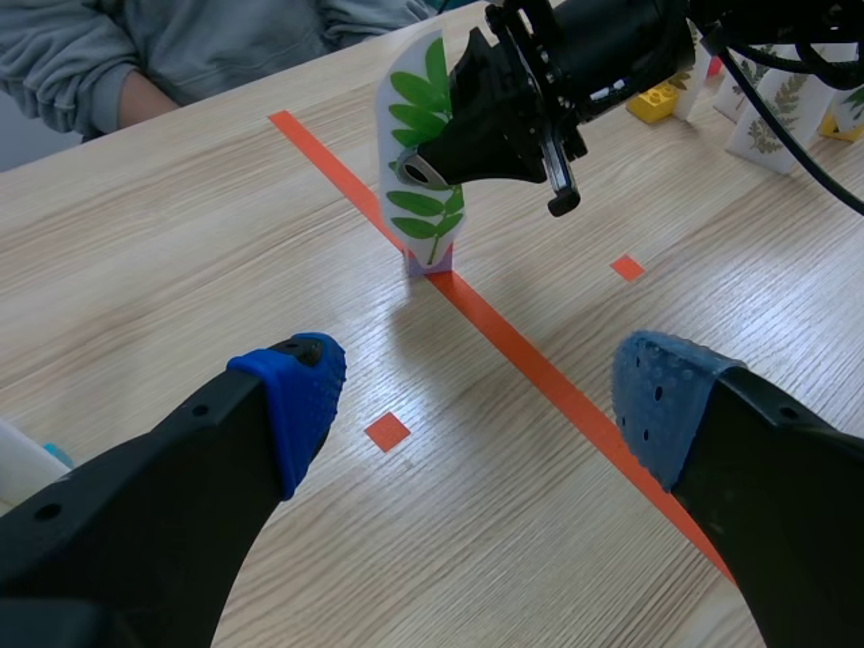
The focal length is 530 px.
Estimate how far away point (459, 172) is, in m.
0.29
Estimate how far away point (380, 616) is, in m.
0.26
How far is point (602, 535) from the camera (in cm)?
28.8
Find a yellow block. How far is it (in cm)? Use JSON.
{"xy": [655, 104], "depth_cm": 48.9}
